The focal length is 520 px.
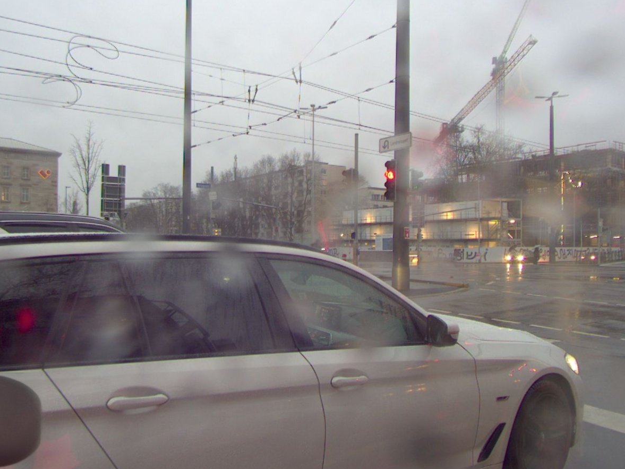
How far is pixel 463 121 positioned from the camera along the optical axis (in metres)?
14.7

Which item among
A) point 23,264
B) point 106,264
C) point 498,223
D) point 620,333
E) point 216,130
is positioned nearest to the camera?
point 23,264

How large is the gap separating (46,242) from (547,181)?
52998 mm

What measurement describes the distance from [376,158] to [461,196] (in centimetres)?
6807

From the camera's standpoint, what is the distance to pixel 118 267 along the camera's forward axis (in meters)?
2.05

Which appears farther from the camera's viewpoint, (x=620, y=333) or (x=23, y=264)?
(x=620, y=333)

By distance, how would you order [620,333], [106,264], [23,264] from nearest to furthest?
[23,264] < [106,264] < [620,333]

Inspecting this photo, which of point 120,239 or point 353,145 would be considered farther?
point 353,145

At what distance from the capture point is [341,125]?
15.2 metres

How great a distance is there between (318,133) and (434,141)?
10.5 feet

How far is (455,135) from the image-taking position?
48.4ft

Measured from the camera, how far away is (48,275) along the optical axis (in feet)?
6.28

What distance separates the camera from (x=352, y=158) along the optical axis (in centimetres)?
1654

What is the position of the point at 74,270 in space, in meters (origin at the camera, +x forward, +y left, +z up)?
(1.93, 0.92, -0.13)

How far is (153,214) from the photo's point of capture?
7.30ft

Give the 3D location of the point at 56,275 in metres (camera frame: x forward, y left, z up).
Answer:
(1.92, 0.99, -0.15)

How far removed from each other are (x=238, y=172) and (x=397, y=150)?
9891 mm

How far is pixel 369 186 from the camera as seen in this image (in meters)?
15.6

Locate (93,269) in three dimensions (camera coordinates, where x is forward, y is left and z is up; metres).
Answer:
(1.94, 0.85, -0.13)

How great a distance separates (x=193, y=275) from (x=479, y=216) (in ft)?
263

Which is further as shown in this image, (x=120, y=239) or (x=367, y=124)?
(x=367, y=124)

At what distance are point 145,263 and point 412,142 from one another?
13.5m

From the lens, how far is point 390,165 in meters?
15.3
